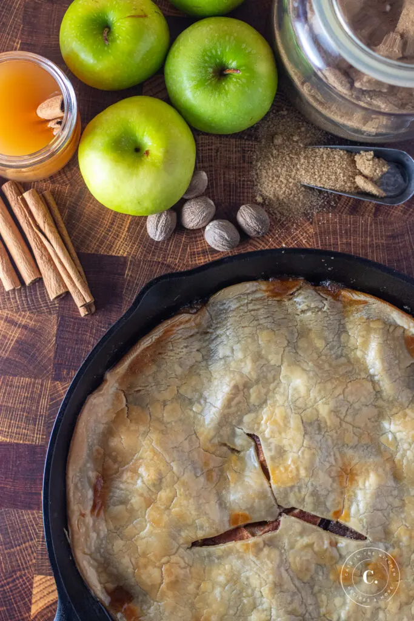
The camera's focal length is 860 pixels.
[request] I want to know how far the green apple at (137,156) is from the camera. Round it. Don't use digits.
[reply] Fifty-four centimetres.
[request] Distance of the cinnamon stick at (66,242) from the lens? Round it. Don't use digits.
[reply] Fifty-eight centimetres.
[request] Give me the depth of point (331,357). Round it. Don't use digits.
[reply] Fifty-five centimetres.
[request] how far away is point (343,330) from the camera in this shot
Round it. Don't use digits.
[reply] Fifty-five centimetres.
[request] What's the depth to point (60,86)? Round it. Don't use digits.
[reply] Fifty-six centimetres.
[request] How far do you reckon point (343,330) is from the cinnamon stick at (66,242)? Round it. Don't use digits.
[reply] Nineteen centimetres.
